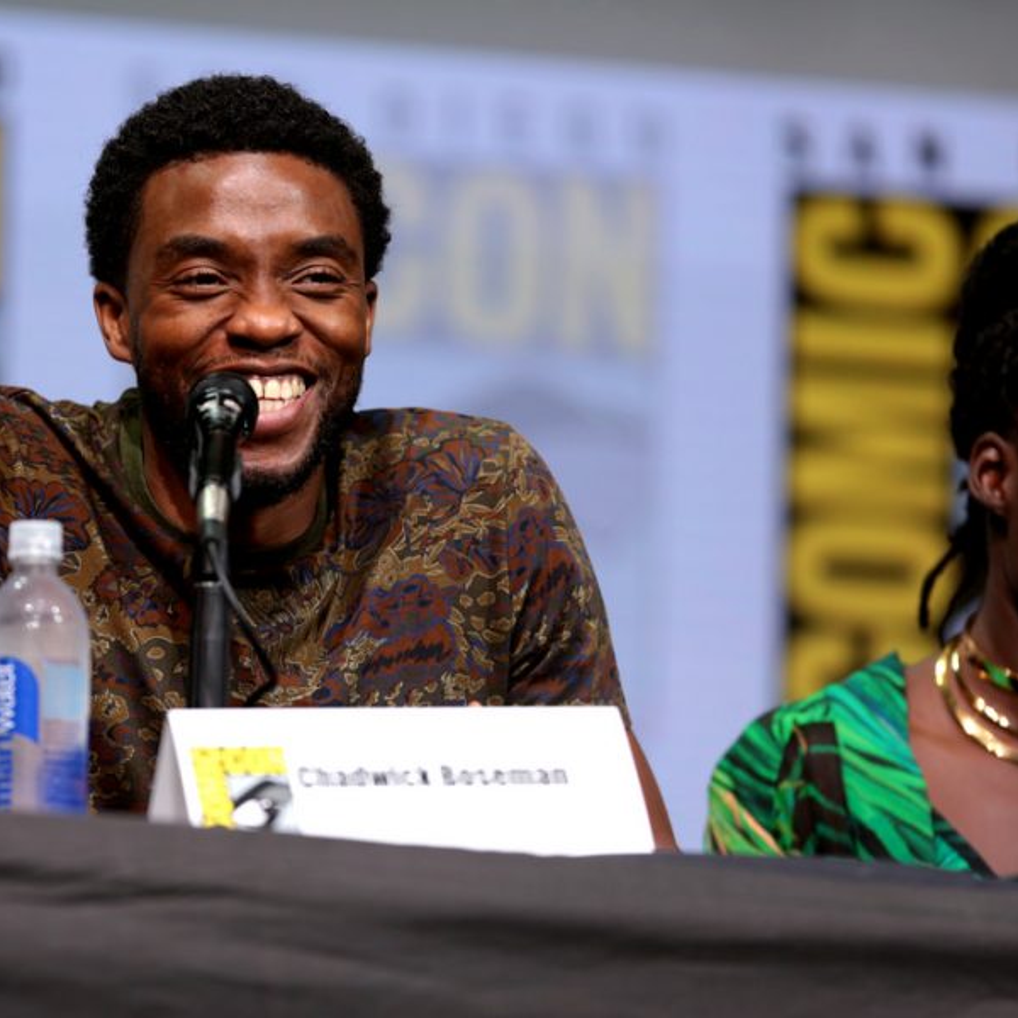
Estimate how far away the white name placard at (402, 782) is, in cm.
599.3
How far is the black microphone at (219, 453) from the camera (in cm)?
622.3
